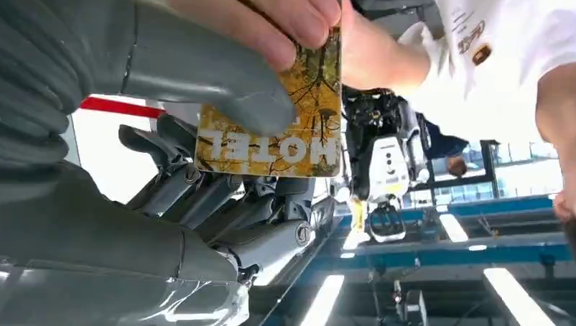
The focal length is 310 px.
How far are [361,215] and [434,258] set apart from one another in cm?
248.5

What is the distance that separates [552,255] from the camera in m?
3.387

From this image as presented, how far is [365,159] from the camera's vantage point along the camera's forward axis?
193.0cm

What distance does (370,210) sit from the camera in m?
2.039

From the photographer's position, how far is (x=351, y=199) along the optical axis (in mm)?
1976

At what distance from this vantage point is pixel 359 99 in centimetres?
194.5

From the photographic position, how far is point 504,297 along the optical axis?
8.517 feet

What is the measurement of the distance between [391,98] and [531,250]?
289.3 centimetres

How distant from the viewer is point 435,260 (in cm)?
390.1

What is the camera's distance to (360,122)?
1.960 m

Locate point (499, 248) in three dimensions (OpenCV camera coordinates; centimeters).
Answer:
(242.2, 97.6, 357.4)

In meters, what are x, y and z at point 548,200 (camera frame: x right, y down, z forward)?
(3.931, 0.570, 4.723)

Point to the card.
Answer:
(309, 125)
